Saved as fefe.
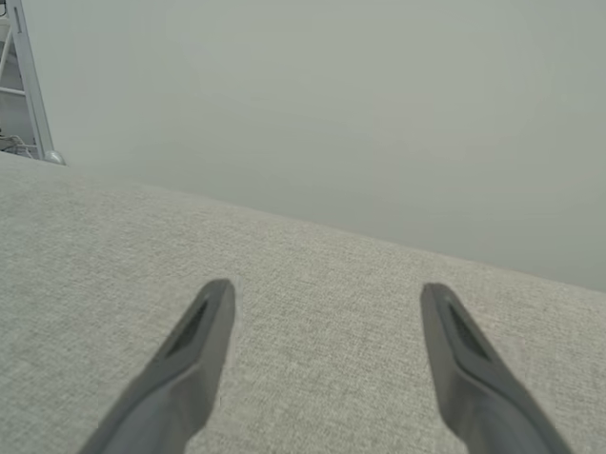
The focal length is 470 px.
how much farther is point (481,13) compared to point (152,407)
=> 0.315 metres
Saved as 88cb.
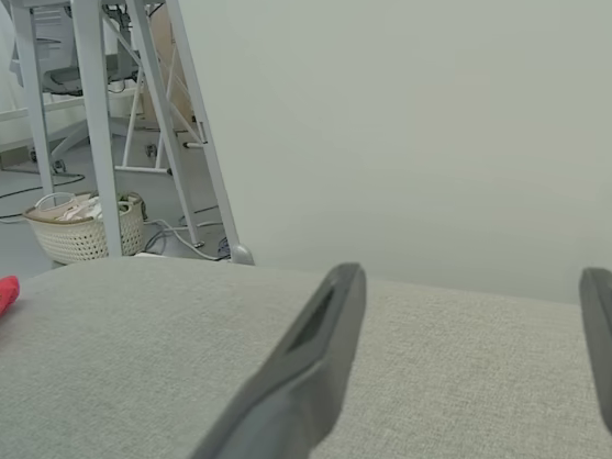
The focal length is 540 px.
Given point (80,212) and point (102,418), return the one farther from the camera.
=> point (80,212)
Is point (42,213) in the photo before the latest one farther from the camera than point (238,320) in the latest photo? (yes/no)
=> no
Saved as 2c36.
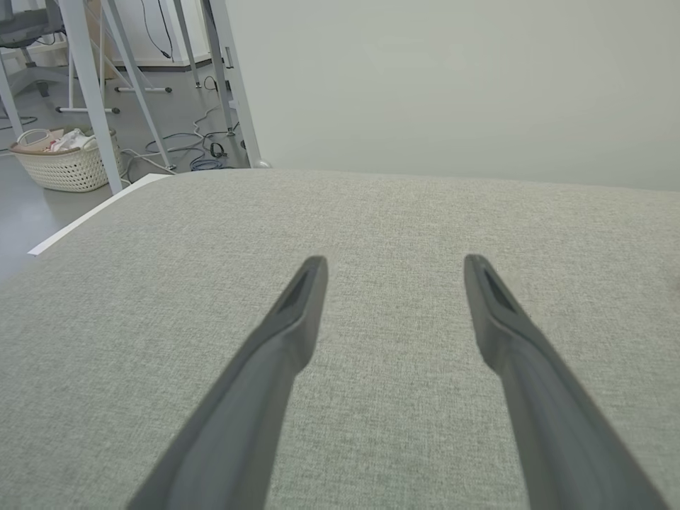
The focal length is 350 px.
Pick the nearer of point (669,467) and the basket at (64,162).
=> point (669,467)
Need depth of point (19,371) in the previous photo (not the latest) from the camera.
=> 0.472 metres
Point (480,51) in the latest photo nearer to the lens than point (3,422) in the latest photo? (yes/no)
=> no
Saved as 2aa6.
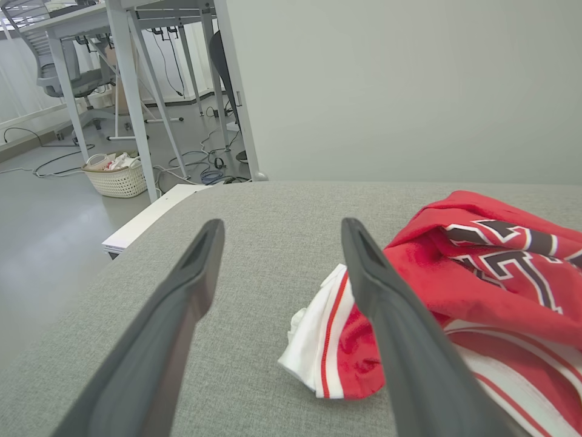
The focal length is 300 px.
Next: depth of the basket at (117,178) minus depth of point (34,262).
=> 0.218 metres
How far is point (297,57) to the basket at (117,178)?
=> 1.011 metres
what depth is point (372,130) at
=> 0.613 metres
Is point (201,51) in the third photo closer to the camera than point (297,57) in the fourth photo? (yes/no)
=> no
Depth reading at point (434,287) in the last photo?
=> 0.191 metres
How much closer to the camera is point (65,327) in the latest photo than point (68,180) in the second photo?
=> 2.381 metres
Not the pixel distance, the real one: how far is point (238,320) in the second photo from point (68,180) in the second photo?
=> 2.388 metres
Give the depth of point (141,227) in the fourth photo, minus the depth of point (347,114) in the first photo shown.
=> 0.272 metres
